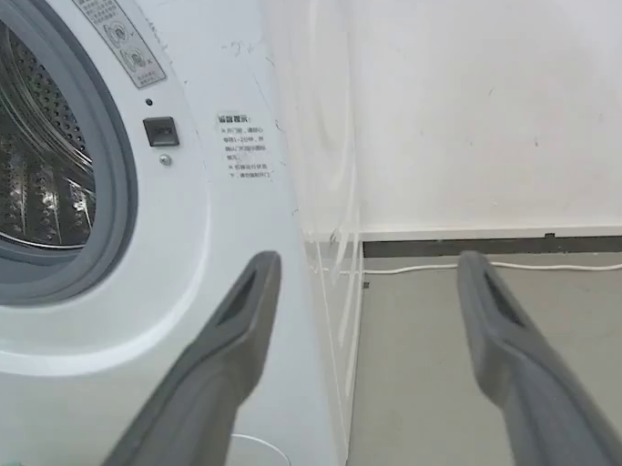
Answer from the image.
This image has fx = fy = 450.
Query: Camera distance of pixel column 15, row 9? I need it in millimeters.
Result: 313 millimeters
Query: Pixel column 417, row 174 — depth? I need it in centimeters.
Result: 87.1 centimeters
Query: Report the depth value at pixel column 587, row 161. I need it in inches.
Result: 31.4 inches
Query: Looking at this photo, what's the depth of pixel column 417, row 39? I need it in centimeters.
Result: 74.5 centimeters
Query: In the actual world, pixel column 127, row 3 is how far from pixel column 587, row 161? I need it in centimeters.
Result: 81.1 centimeters
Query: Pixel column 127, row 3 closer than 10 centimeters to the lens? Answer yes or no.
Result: no
